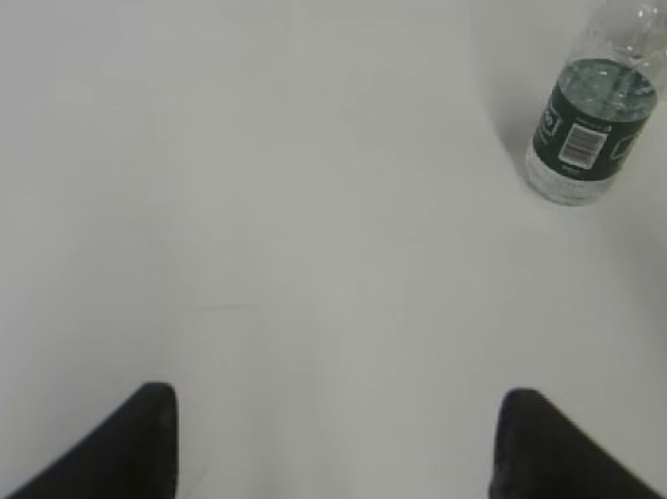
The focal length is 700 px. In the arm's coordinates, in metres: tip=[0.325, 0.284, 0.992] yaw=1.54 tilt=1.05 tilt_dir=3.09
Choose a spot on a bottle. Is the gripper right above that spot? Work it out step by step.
Bottle: pixel (597, 101)
Where the gripper would land: below the image
Gap right in the image ~ 0.149 m
Gap up in the image ~ 0.259 m
Image right, in the arm's axes = (cos(yaw), sin(yaw)) = (cos(1.54), sin(1.54)) = (0.031, 1.000)
Image up, in the arm's axes = (-sin(yaw), cos(yaw)) = (-1.000, 0.031)
Move = gap right * image right + gap up * image up = 0.149 * (0.031, 1.000) + 0.259 * (-1.000, 0.031) = (-0.254, 0.157) m
Target = tip + move = (0.325, 0.284) + (-0.254, 0.157) = (0.071, 0.441) m
Length of the move = sqrt((-0.254)**2 + 0.157**2) = 0.299 m
Lined up (within 0.02 m)? 0.299 >= 0.02, so no
